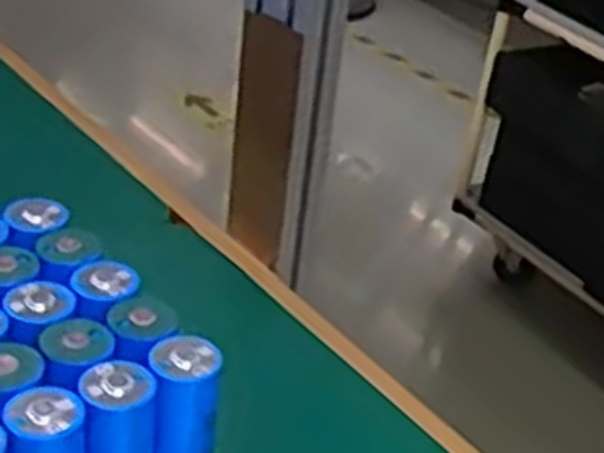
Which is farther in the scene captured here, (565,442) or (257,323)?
(565,442)

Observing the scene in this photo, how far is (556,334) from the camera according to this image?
7.945 ft

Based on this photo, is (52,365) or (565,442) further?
(565,442)

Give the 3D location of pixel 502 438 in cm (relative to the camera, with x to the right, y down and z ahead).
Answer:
(48.2, 50.9, 253.3)

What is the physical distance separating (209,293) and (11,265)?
0.34 m

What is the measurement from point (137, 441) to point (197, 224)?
0.42m

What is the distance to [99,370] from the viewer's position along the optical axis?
1.826 ft

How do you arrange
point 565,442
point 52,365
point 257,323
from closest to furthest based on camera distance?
point 52,365 < point 257,323 < point 565,442

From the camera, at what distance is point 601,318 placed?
2.31 m

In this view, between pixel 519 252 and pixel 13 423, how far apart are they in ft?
6.70

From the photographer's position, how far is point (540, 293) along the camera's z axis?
2.44m

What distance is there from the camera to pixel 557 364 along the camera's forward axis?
95.44 inches

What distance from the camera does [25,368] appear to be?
22.00 inches

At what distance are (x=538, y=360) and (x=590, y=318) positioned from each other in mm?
183

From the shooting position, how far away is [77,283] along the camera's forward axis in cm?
62.6

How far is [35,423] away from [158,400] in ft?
0.22

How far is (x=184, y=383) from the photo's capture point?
1.853ft

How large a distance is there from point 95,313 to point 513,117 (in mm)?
1908

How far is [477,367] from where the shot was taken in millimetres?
2597

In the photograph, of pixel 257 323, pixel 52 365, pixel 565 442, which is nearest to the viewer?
pixel 52 365

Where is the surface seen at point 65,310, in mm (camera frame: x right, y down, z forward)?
(-135, 48, 602)

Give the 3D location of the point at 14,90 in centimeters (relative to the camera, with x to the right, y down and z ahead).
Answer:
(-39.3, -18.4, 147.7)
